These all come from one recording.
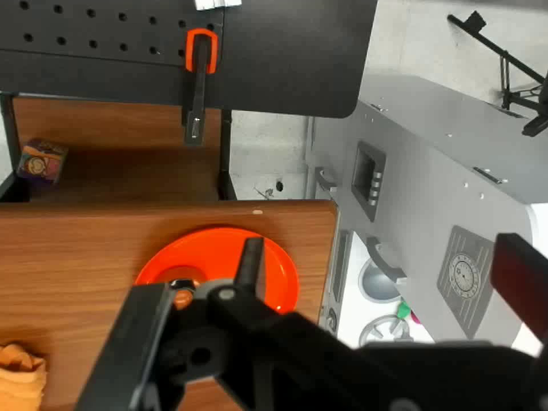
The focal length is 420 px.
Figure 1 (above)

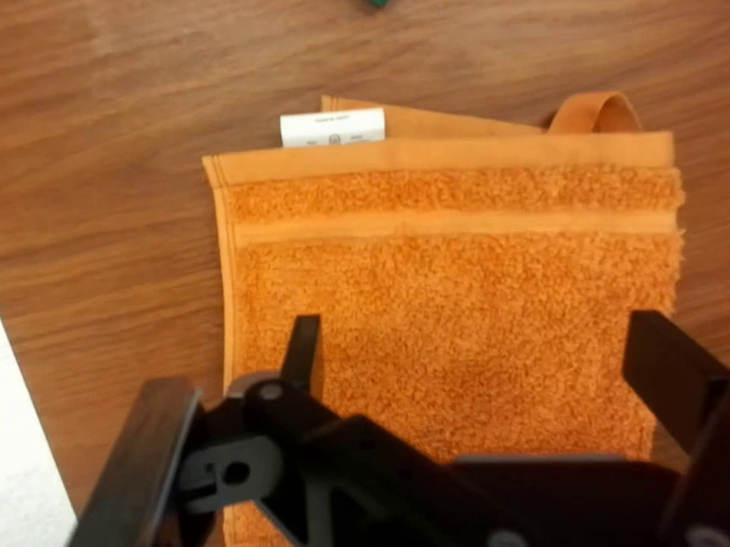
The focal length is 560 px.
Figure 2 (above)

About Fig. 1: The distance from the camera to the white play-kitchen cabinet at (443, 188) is 21.1 in.
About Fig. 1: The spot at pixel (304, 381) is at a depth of 3.2 in.
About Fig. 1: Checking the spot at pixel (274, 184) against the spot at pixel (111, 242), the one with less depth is the spot at pixel (111, 242).
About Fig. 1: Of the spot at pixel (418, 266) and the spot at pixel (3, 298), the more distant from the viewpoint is the spot at pixel (418, 266).
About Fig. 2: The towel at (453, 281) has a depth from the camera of 8.8 in.
